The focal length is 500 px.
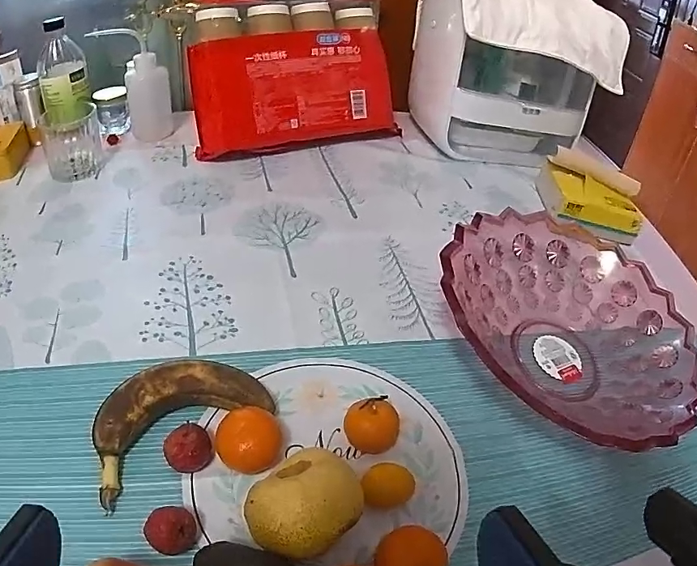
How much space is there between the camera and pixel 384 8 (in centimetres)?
71.1

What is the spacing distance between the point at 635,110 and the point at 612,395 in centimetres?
286.3

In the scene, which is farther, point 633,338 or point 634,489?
point 633,338

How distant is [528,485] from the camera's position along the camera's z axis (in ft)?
1.127

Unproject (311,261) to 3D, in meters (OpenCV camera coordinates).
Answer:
(-0.036, -0.022, 0.495)

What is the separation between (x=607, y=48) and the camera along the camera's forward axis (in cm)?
60.2

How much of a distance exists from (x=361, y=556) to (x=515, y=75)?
24.80 inches

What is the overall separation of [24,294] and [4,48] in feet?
1.635

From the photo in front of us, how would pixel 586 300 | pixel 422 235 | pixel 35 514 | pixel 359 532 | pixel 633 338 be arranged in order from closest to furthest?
pixel 35 514 < pixel 359 532 < pixel 633 338 < pixel 586 300 < pixel 422 235

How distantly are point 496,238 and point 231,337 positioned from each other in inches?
10.74

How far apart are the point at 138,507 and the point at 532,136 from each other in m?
0.707

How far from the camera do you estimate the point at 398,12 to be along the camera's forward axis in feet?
2.354

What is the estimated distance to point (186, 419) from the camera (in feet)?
1.126

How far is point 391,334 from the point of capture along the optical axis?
0.437 metres

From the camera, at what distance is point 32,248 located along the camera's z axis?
463 mm

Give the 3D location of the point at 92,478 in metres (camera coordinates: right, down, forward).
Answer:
(-0.177, 0.134, 0.294)

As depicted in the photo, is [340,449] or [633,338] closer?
[340,449]

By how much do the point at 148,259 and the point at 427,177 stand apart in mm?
378

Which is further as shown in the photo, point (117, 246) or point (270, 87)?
point (270, 87)

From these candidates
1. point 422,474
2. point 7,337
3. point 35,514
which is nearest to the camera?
point 35,514

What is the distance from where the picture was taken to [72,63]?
587 millimetres

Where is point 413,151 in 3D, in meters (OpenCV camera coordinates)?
(0.099, -0.195, 0.715)

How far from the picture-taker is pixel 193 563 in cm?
24.2
